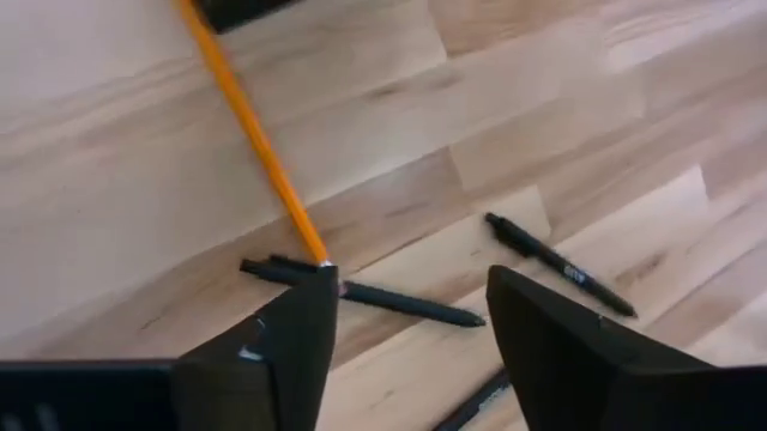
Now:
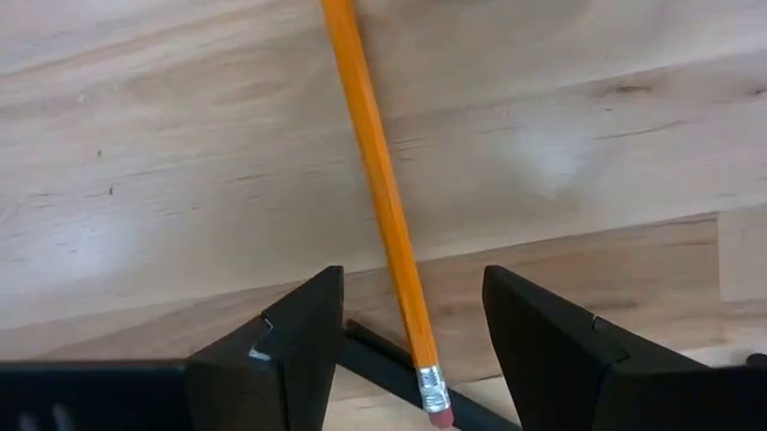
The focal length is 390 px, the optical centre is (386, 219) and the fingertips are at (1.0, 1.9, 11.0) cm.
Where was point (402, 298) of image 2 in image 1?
[302, 231]
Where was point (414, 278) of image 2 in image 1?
[305, 215]
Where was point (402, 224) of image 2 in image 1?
[289, 185]
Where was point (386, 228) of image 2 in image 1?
[280, 189]
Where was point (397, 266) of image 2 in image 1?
[294, 212]
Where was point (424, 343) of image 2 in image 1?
[321, 251]
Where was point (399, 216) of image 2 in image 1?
[286, 180]
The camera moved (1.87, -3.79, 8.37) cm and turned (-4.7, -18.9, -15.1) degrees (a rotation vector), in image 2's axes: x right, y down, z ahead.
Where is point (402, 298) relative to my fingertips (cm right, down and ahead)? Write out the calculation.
In image 1: (302, 231)
Lens distortion: small
Corrected for the turn = (302, 231) rotated by (4.7, 18.9, 15.1) degrees = (435, 194)
Disparity in y = 194 − 298 = -104 px
Pixels from centre = 194 − 219 = -25 px
Depth = (focal length × move down − pixels from centre × move ahead) / disparity = (390 × (-3.79) − (-25) × 8.37) / (-104) = (-1478.1 − (-209.25)) / (-104) = -1268.85 / (-104) = 12.2 cm
Right of the camera = (x − centre x) × depth / focal length = (402 − 386) × 12.2 / 390 = 0.5 cm
Down from the camera = (y − centre y) × depth / focal length = (298 − 219) × 12.2 / 390 = 2.5 cm
Offset = (right, down, depth) − fingertips = (0.5, 2.5, 12.2) − (1.0, 1.9, 11.0) = (-0.5, 0.6, 1.2) cm
Between the fingers? maybe
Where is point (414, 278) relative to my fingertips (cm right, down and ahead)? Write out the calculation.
In image 1: (305, 215)
Lens distortion: small
Corrected for the turn = (305, 215) rotated by (4.7, 18.9, 15.1) degrees = (442, 179)
Disparity in y = 179 − 278 = -99 px
Pixels from centre = 179 − 219 = -40 px
Depth = (focal length × move down − pixels from centre × move ahead) / disparity = (390 × (-3.79) − (-40) × 8.37) / (-99) = (-1478.1 − (-334.8)) / (-99) = -1143.3 / (-99) = 11.5 cm
Right of the camera = (x − centre x) × depth / focal length = (414 − 386) × 11.5 / 390 = 0.8 cm
Down from the camera = (y − centre y) × depth / focal length = (278 − 219) × 11.5 / 390 = 1.7 cm
Offset = (right, down, depth) − fingertips = (0.8, 1.7, 11.5) − (1.0, 1.9, 11.0) = (-0.2, -0.2, 0.5) cm
Between the fingers? maybe
